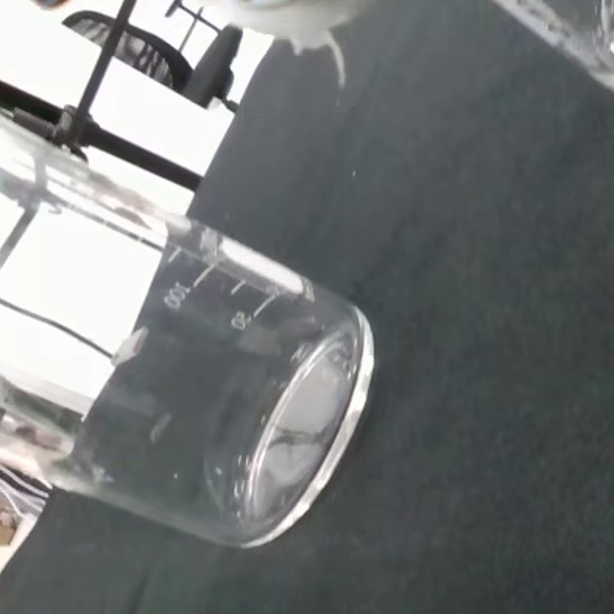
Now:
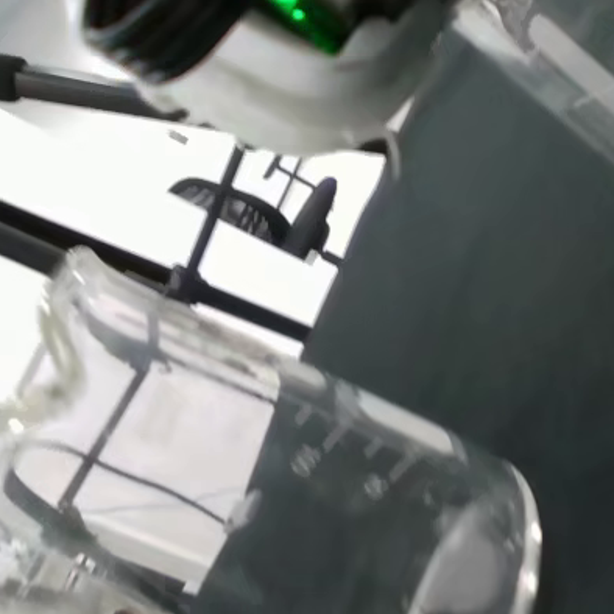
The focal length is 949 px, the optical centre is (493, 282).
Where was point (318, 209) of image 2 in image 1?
[222, 55]
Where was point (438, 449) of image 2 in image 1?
[291, 289]
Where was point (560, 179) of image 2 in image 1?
[429, 59]
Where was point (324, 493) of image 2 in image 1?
[188, 321]
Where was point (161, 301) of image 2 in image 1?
[49, 149]
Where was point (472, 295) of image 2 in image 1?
[346, 160]
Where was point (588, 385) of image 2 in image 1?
[426, 246]
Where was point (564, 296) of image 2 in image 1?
[419, 168]
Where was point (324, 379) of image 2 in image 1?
[191, 225]
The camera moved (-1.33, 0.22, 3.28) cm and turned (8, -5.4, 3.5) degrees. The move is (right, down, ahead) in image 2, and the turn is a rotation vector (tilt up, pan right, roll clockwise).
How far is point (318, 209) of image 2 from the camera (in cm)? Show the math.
In image 1: (222, 55)
Lens distortion: small
Without the rotation = (222, 55) rotated by (-8, 5.4, -3.5) degrees = (313, 208)
Disparity in x = 313 - 318 = -5 px, too small to triangulate
Depth by eye ~ 330.1 cm
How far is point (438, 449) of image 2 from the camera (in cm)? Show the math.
In image 1: (291, 289)
Lens distortion: small
Without the rotation = (291, 289) rotated by (-8, 5.4, -3.5) degrees = (386, 431)
Disparity in x = 386 - 438 = -52 px
Pixels from centre = 386 - 493 = -107 px
Depth = (focal length * move right - pixels from centre * move ahead) / disparity = (949 * (-1.33) - (-107) * 3.28) / (-52) = (-1262.17 - (-350.96)) / (-52) = -911.21 / (-52) = 17.5 cm
